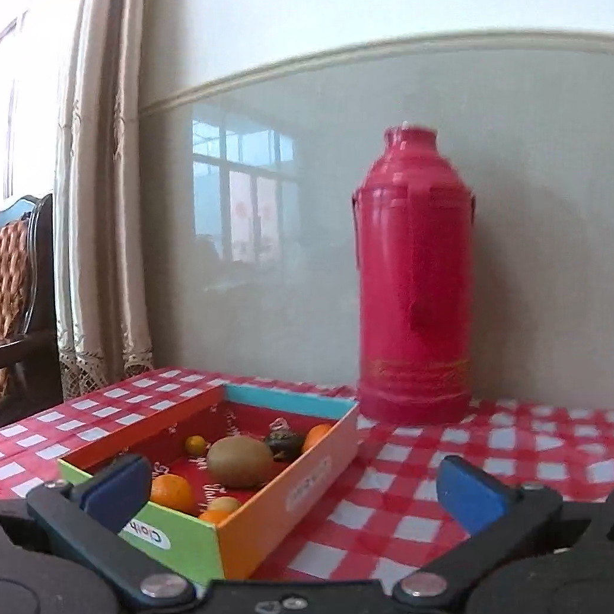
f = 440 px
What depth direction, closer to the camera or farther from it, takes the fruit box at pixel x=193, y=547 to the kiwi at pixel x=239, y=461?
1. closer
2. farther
2
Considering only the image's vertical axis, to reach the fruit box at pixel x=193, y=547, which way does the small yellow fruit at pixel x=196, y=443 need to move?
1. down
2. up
1
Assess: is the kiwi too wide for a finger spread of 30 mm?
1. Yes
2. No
1
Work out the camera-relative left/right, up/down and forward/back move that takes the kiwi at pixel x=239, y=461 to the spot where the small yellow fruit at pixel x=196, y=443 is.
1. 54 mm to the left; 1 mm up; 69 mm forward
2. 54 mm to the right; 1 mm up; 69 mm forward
1
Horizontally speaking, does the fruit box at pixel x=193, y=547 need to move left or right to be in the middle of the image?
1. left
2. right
2
